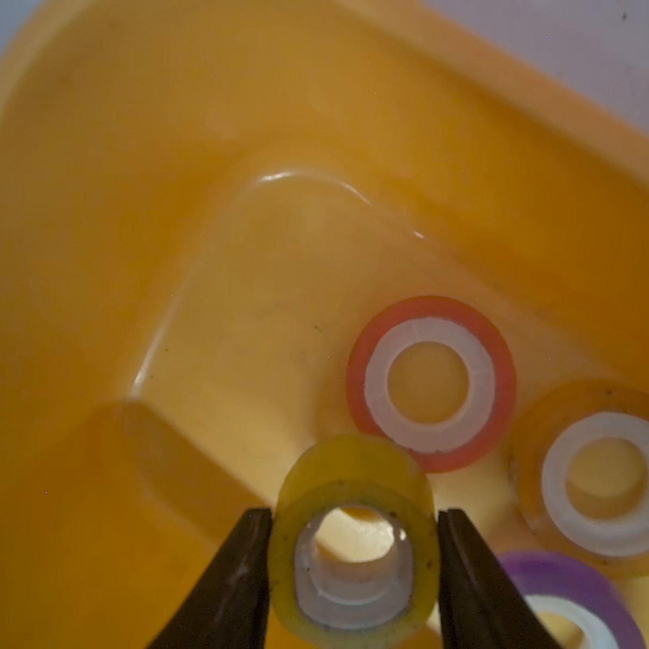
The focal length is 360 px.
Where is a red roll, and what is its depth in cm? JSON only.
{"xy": [429, 333], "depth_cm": 11.7}
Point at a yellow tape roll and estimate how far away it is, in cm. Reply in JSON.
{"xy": [354, 467], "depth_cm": 8.4}
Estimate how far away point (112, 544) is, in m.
0.13
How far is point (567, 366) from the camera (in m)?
0.12
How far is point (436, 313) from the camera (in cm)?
11.6
